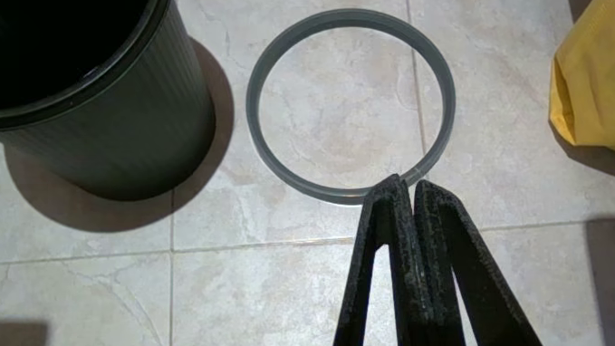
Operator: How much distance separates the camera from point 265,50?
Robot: 769 millimeters.
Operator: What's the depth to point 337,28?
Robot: Roughly 770 millimeters.
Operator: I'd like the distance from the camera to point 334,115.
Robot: Its depth is about 731 millimeters.
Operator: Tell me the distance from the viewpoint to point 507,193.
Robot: Point 507,193 sits about 675 millimeters away.
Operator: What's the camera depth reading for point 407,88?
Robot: That's 734 millimeters.
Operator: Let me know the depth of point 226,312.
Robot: Roughly 660 millimeters from the viewpoint.
